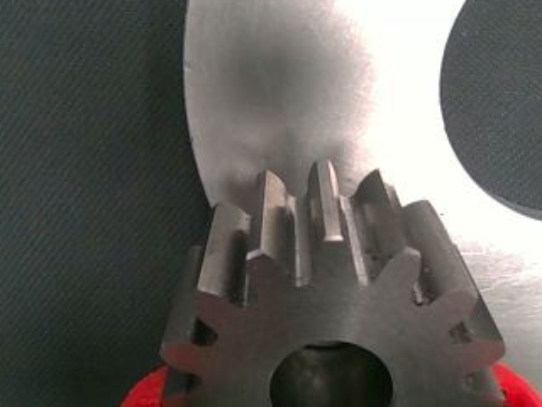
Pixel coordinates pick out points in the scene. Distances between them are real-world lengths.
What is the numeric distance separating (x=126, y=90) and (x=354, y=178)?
0.044 metres

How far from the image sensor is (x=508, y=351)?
12.4 centimetres

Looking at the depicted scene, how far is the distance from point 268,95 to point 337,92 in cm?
1.2

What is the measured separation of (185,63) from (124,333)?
0.187 feet

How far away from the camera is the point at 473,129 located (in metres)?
0.116

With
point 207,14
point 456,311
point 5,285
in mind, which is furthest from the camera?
point 5,285

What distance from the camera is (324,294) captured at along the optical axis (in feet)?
0.239

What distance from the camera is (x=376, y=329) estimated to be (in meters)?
0.074

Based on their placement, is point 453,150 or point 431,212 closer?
point 431,212

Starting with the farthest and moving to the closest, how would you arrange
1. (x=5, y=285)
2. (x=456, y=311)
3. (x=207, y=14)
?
(x=5, y=285) → (x=207, y=14) → (x=456, y=311)

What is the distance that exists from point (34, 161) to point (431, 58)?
0.246 feet

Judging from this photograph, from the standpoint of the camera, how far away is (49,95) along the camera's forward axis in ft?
0.394

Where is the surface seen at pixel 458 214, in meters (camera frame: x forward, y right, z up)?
(0.117, 0.033, -0.002)

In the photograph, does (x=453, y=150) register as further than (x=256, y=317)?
Yes

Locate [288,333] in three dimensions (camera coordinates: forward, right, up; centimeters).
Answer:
(7.4, 0.2, -1.5)

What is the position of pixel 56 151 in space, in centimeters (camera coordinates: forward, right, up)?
(12.3, -4.1, 1.0)

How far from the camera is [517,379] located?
0.264ft

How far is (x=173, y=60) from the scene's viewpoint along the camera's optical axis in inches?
4.55

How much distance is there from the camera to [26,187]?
0.126 meters

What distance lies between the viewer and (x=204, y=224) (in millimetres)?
125

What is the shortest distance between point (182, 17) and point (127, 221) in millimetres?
40

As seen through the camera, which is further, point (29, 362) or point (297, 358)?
point (29, 362)

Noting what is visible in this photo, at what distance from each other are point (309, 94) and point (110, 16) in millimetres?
38
